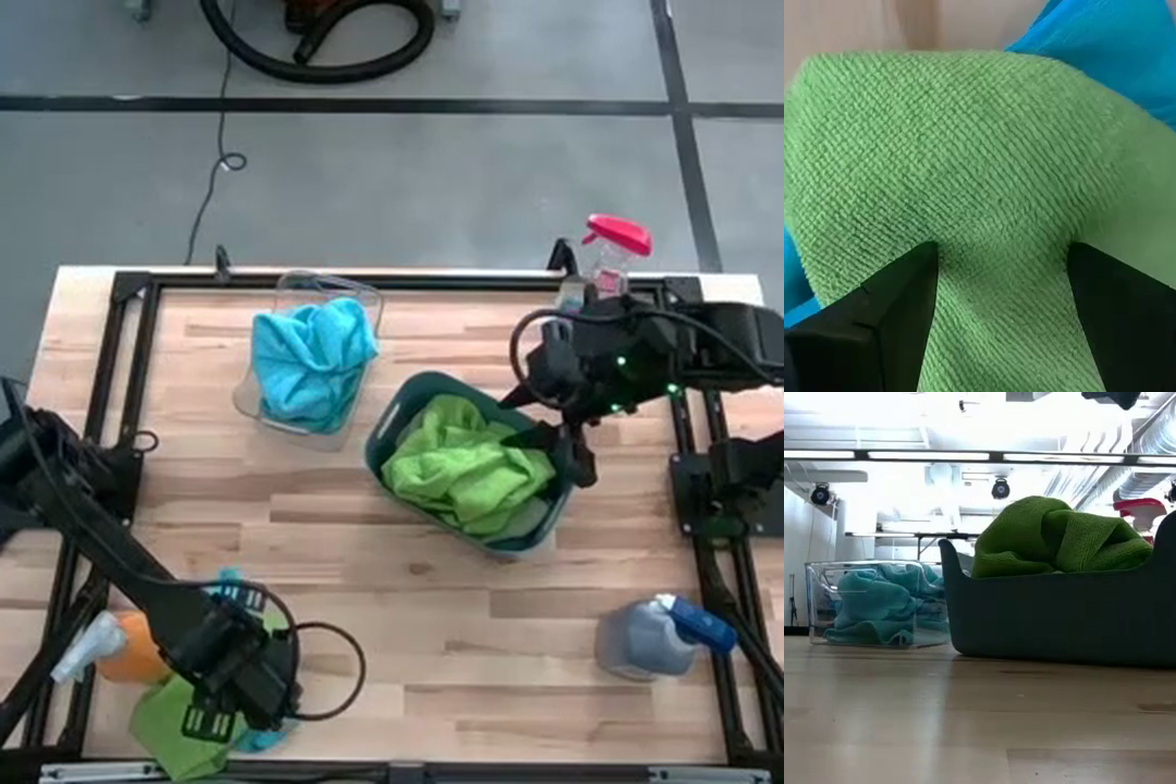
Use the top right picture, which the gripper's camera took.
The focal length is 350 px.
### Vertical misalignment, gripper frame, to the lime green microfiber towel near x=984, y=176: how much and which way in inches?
1.1 in up

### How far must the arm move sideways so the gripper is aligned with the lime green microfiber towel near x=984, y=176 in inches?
0.3 in left

